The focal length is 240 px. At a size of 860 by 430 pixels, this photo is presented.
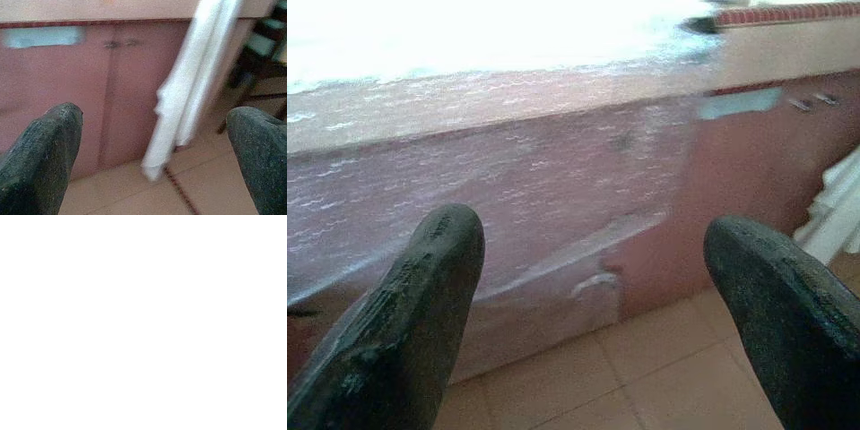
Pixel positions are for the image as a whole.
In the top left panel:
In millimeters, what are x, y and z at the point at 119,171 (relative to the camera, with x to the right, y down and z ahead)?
(-101, 263, 975)

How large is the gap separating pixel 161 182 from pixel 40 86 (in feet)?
2.109

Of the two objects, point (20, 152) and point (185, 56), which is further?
point (185, 56)

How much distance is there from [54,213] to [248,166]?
6.9 cm

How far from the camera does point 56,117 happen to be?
78 millimetres

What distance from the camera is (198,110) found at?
2.403ft

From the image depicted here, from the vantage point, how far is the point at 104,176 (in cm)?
94.6

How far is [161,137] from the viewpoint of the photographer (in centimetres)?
80.5

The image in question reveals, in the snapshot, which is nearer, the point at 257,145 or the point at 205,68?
the point at 257,145

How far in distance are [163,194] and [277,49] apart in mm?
713

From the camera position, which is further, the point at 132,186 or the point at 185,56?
the point at 132,186

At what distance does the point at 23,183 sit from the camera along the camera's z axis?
56 millimetres

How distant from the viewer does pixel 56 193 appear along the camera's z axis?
7.2 centimetres

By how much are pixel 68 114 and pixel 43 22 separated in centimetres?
38.0

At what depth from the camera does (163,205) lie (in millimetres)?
911

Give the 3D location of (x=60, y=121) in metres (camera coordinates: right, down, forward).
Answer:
(-0.028, 0.005, 0.077)

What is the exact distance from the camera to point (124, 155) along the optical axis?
0.958 meters
